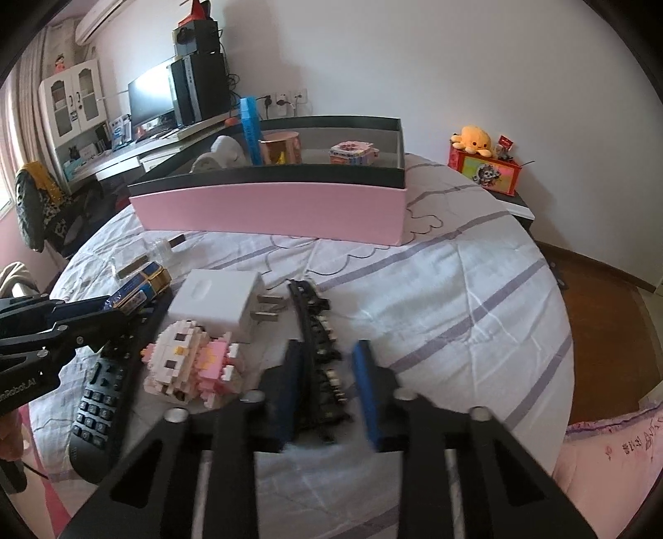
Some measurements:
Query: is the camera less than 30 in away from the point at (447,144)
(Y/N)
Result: N.
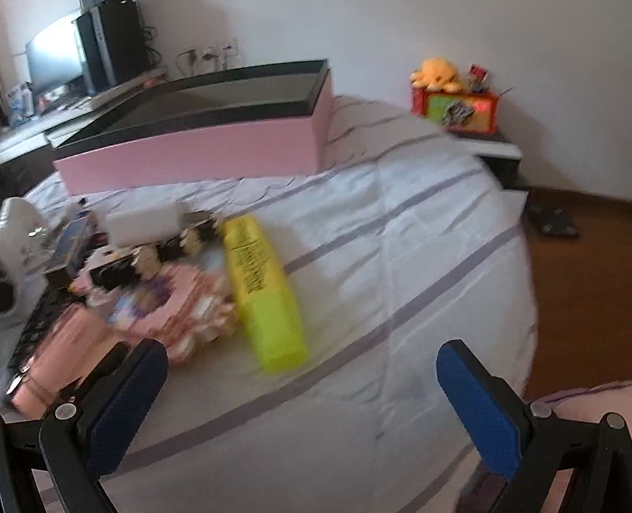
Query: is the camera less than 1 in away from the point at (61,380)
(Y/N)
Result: N.
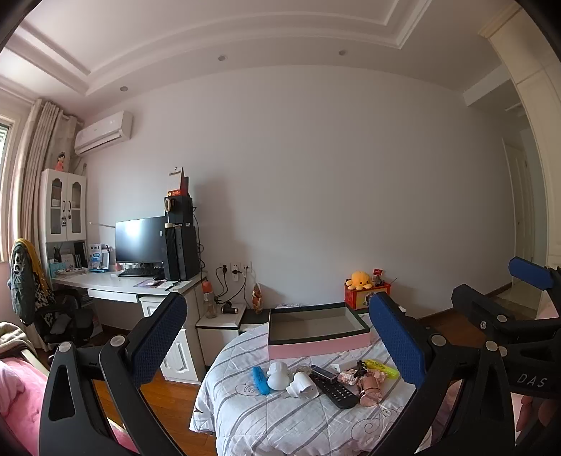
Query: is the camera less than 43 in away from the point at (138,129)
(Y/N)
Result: N.
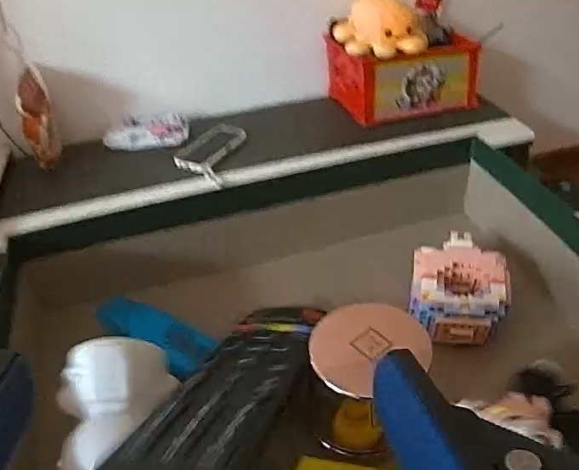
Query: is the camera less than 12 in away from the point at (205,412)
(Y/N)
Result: Y.
